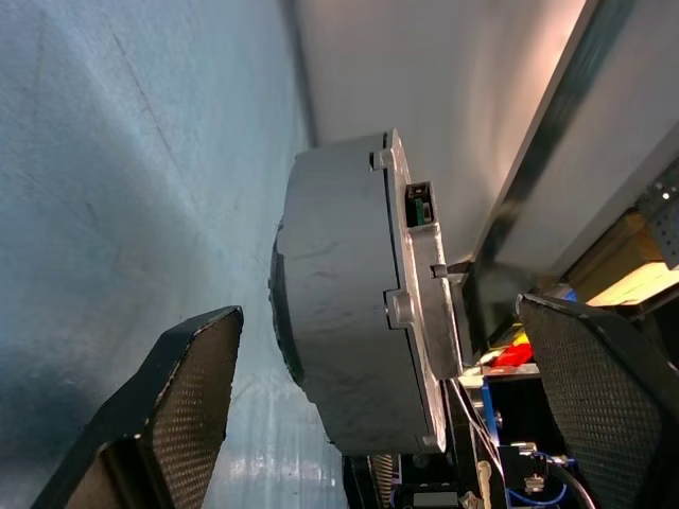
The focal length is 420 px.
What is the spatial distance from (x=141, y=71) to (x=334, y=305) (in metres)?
0.145

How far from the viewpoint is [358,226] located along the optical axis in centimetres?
9.8

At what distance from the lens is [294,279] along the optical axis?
98mm

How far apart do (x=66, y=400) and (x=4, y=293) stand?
35 millimetres

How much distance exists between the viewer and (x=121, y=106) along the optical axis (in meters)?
0.158

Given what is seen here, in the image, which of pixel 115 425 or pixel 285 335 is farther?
pixel 285 335

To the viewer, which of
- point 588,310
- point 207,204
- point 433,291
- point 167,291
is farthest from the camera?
point 207,204

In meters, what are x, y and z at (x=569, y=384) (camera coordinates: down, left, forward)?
(0.025, -0.045, 0.083)

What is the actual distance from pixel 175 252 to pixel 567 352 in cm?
16.1

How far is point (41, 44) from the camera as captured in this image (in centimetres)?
11.8

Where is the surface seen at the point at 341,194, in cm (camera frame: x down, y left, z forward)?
(-1.5, 0.0, 10.1)

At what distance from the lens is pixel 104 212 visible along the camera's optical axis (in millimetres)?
140

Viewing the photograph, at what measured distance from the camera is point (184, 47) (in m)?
0.217

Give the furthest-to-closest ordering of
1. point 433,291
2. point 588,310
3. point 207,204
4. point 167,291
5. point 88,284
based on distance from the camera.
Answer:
point 207,204
point 167,291
point 88,284
point 433,291
point 588,310

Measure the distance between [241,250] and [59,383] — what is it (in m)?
0.171

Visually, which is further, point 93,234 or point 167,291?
point 167,291

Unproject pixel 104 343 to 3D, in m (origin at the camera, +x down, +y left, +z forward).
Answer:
(0.028, 0.075, 0.132)

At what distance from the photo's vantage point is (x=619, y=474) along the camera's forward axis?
0.223 ft

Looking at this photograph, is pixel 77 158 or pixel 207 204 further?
pixel 207 204

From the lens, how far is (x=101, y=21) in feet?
0.487

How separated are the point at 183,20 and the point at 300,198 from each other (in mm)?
176

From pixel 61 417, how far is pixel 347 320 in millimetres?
83

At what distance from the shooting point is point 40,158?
113 millimetres
